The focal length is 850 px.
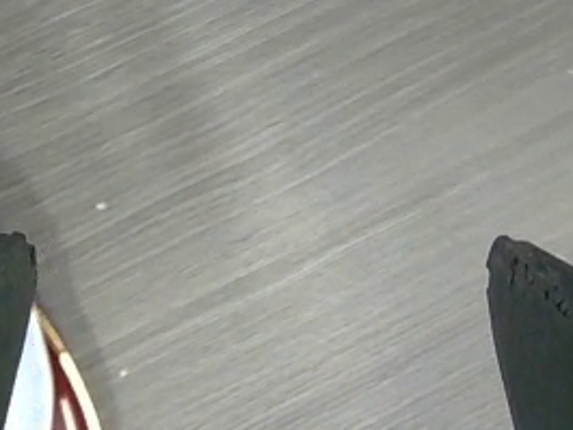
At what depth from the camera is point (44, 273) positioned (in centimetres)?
35.8

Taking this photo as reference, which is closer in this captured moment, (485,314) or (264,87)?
(264,87)

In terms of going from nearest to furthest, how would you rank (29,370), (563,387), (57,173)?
1. (563,387)
2. (29,370)
3. (57,173)

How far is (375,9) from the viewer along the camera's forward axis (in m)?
0.36

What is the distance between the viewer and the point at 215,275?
37.0 cm

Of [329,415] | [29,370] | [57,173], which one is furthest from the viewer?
[329,415]

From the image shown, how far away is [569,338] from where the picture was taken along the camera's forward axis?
0.363 ft

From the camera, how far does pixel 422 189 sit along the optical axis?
380 millimetres

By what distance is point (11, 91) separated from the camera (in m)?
0.34

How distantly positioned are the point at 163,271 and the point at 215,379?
0.05 meters

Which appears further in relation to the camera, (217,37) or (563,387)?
(217,37)

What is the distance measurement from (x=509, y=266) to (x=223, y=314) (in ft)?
0.81

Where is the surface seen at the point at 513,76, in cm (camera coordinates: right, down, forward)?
(10.2, -6.3, 38.0)

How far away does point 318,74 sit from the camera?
364mm

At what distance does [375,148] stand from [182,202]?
87 mm

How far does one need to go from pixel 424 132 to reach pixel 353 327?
0.09 m

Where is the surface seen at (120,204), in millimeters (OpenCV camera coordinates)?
(-70, -5, 359)

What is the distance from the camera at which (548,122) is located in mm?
386

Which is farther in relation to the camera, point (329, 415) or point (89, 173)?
point (329, 415)

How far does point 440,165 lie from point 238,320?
0.11 meters

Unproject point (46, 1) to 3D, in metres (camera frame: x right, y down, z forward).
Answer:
(-0.098, -0.088, 0.341)

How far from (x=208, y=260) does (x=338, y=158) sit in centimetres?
7.1

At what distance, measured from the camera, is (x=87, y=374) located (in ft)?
1.21
